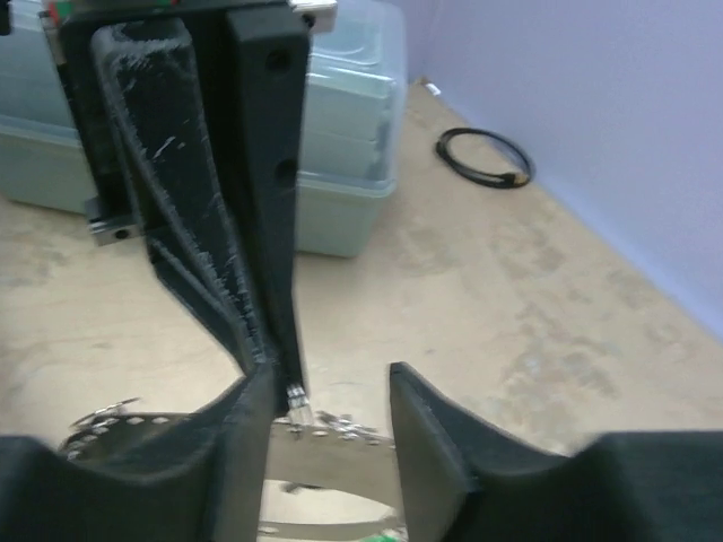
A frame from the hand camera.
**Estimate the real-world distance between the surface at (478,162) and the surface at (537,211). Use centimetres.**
12.0

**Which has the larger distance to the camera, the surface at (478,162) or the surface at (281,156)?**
surface at (478,162)

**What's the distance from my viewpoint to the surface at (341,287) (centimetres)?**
52.6

